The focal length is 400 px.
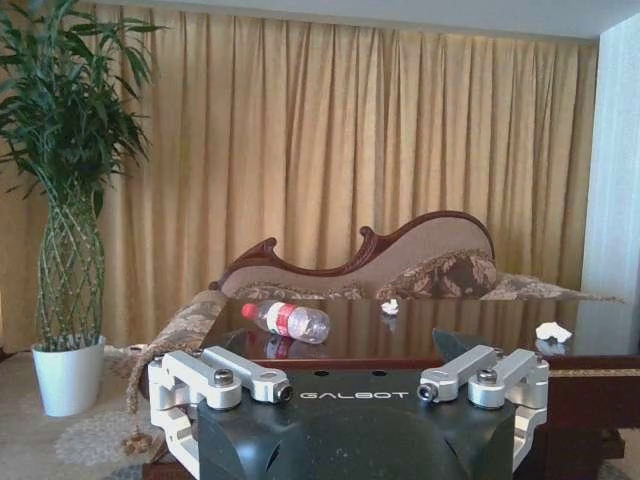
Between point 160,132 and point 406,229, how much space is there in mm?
1753

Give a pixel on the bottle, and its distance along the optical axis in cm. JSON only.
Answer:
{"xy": [284, 321], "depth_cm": 77.6}

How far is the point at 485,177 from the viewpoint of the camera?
9.714 feet

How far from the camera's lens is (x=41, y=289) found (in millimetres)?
1970

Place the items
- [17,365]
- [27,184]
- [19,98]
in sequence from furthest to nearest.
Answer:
[17,365]
[27,184]
[19,98]

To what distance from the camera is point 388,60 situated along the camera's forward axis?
2822mm

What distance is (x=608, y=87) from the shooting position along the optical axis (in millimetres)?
2480

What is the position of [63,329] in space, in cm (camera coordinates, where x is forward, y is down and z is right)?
(204.5, 44.2, -134.9)

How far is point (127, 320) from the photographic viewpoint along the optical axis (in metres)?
2.71

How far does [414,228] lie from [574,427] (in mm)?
1662

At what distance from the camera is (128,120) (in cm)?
205.4

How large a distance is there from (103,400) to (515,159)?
3203 mm

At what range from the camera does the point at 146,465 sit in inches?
54.91

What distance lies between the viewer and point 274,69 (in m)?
2.71

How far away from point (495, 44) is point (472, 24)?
449 mm

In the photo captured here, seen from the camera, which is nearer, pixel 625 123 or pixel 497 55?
pixel 625 123

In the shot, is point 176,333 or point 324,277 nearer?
point 176,333

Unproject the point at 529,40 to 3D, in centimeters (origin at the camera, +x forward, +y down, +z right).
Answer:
(291.8, -152.6, 155.1)
